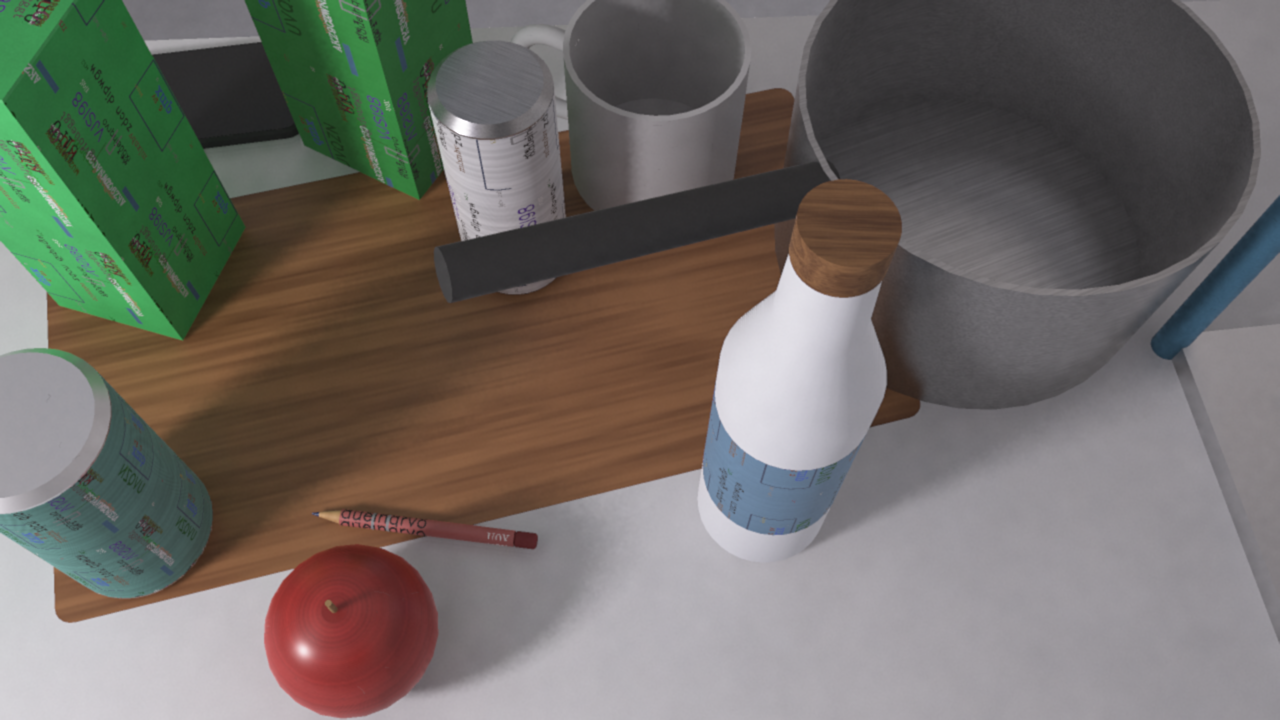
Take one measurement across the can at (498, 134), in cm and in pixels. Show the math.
Real size ≈ 5.1 cm
Edge pixels: (439, 148), (556, 121)
Size in pixels = √((556 − 439)² + (148 − 121)²) = 120 px
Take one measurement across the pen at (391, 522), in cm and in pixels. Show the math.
Real size ≈ 10.5 cm
Edge pixels: (312, 513), (537, 541)
Size in pixels = √((537 − 312)² + (541 − 513)²) = 227 px
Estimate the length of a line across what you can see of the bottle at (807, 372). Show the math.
Real size ≈ 5.7 cm
Edge pixels: (728, 334), (878, 406)
Size in pixels = √((878 − 728)² + (406 − 334)²) = 166 px
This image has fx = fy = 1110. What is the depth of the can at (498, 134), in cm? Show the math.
Distance from the camera = focal length × real size / size in pixels = 1110 × 5.1 / 120 = 47.2 cm
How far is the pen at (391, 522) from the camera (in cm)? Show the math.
Distance from the camera = focal length × real size / size in pixels = 1110 × 10.5 / 227 = 51.3 cm
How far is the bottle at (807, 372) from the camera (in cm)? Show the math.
Distance from the camera = focal length × real size / size in pixels = 1110 × 5.7 / 166 = 38.1 cm
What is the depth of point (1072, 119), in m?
0.601
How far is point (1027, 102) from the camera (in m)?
0.611
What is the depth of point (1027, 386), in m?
0.521
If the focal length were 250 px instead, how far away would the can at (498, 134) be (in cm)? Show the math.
Distance from the camera = focal length × real size / size in pixels = 250 × 5.1 / 120 = 10.6 cm
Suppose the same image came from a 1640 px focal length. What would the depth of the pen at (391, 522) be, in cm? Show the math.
Distance from the camera = focal length × real size / size in pixels = 1640 × 10.5 / 227 = 75.9 cm
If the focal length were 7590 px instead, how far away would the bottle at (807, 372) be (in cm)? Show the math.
Distance from the camera = focal length × real size / size in pixels = 7590 × 5.7 / 166 = 260.6 cm
